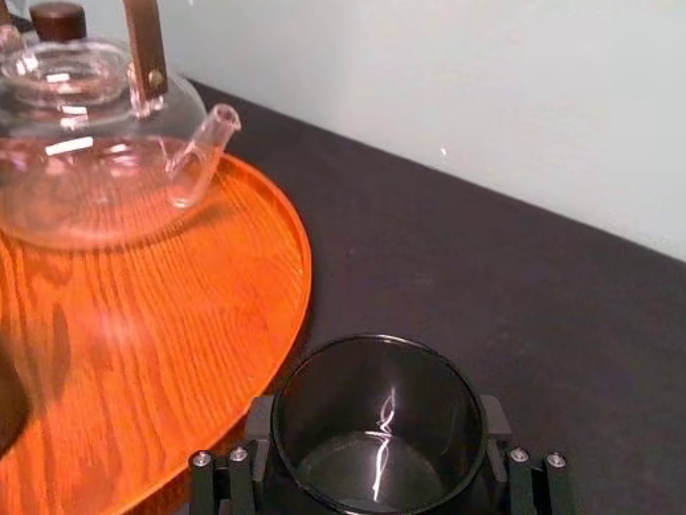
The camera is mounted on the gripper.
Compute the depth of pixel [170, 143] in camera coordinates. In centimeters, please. about 29.4 centimeters
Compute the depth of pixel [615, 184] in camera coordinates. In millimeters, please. about 359 millimeters
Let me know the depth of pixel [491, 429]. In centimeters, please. about 16.2 centimeters
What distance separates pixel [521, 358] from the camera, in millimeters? about 265 millimeters
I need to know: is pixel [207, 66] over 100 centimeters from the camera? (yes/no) no
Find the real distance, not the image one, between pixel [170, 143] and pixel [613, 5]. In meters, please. about 0.276 meters
